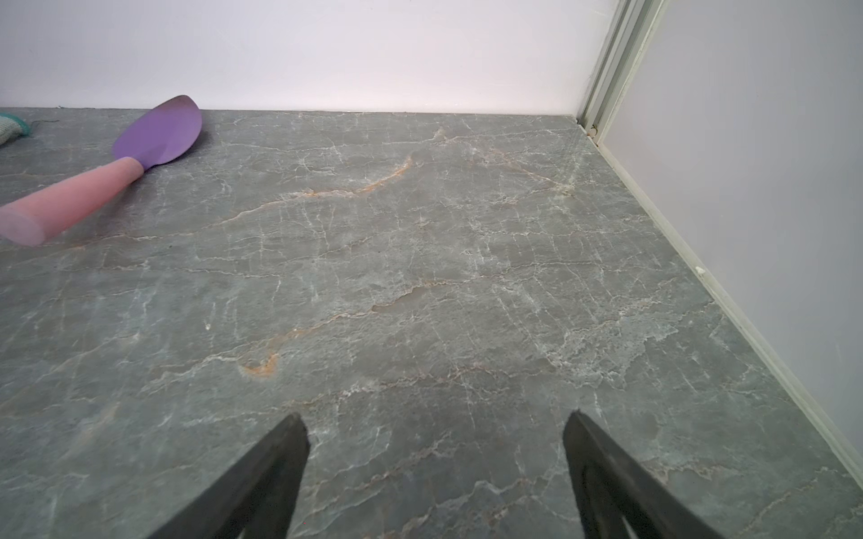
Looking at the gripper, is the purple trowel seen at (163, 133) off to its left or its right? The answer is left.
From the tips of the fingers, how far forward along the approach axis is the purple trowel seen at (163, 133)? 24.8 centimeters or so.
